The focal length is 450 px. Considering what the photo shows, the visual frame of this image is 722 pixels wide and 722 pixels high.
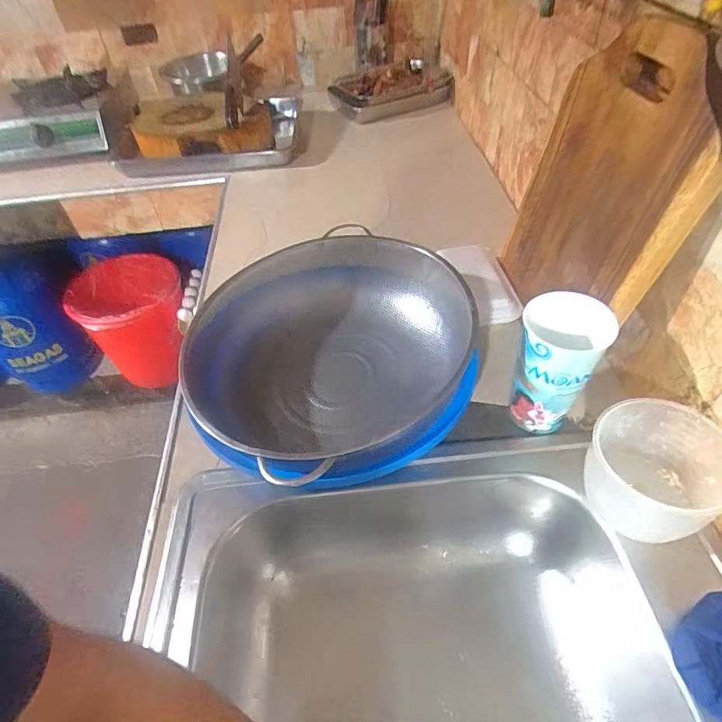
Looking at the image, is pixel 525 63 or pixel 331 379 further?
pixel 525 63

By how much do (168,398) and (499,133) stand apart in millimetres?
1359

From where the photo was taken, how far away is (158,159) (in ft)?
3.54

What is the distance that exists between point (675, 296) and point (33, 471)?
1804 mm

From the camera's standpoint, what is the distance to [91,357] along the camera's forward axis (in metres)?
1.50

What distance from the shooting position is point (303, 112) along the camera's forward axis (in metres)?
1.35

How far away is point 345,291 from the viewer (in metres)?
0.66

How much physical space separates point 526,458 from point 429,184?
77.2 centimetres

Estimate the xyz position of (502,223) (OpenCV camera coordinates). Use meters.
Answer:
(0.346, -0.336, 1.112)

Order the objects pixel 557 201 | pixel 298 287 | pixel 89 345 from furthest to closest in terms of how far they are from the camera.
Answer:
pixel 89 345
pixel 298 287
pixel 557 201

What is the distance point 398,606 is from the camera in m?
0.53

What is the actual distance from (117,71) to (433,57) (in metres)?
0.95

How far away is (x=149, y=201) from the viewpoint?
106.6 centimetres

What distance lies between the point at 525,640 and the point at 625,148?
544mm

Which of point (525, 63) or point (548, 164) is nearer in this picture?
point (548, 164)

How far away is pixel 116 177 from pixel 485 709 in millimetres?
1206

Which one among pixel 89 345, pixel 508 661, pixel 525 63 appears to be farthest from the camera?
pixel 89 345

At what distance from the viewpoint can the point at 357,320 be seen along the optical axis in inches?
25.59

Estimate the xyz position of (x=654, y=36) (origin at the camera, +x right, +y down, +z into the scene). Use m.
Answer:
(0.271, -0.299, 0.420)

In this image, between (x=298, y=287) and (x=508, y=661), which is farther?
(x=298, y=287)

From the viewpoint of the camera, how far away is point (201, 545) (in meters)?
0.49

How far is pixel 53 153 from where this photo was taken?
1087mm

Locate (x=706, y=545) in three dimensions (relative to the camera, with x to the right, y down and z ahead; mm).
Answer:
(336, 179, 441)
